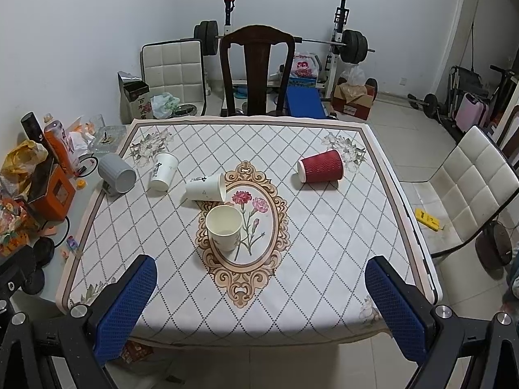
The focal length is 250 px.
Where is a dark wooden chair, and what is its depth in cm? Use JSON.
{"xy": [257, 71], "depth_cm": 136.0}
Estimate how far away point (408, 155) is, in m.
1.999
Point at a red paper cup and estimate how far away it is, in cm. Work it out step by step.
Position in the image: (320, 166)
Edges: (298, 175), (343, 163)
Size in pixels = sqrt((343 - 298)^2 + (175 - 163)^2) = 47 px
True size ≈ 12.8 cm
Depth = focal length * true size / size in pixels = 250 * 12.8 / 47 = 68.1 cm
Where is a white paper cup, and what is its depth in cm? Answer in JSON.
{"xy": [204, 187], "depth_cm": 59.8}
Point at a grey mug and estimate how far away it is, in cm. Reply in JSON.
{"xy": [116, 174], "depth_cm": 59.5}
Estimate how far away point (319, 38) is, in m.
2.198
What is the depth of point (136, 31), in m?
1.205
